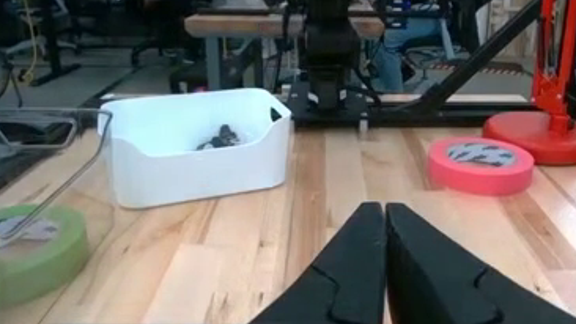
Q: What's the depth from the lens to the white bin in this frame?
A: roughly 51 cm
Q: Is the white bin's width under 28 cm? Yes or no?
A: yes
